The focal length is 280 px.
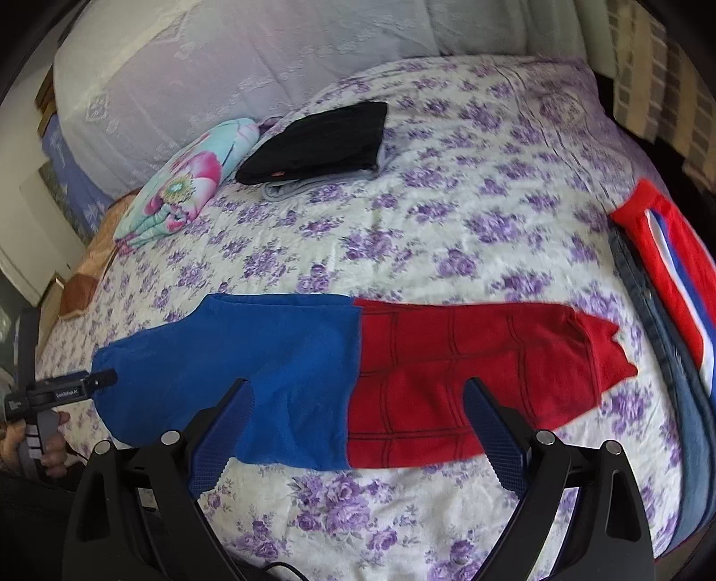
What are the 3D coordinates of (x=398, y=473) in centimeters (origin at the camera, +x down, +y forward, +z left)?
(12.9, 18.1, -2.9)

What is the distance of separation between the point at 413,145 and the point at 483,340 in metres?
0.450

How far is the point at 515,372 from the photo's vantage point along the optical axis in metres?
0.153

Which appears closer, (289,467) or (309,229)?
(289,467)

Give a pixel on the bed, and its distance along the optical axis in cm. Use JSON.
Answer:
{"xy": [448, 215], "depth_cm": 33.1}

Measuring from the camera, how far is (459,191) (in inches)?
13.98

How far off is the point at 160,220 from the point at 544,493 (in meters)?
0.776

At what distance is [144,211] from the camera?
526mm

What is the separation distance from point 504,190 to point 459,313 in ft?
0.801

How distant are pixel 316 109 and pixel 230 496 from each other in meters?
0.794

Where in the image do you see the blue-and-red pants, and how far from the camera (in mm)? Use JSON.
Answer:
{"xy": [363, 381], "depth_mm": 216}

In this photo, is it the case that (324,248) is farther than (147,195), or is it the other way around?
(147,195)

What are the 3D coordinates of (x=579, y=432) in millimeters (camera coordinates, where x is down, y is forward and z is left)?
(99, 145, -170)

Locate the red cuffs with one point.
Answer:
[604, 353]

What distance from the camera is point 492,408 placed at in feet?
0.276

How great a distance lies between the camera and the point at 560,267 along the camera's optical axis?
0.775 feet

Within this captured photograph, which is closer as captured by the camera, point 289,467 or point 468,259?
point 289,467

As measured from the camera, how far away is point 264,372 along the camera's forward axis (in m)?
0.241

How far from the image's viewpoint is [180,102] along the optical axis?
1.927 feet

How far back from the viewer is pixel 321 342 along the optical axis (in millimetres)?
253
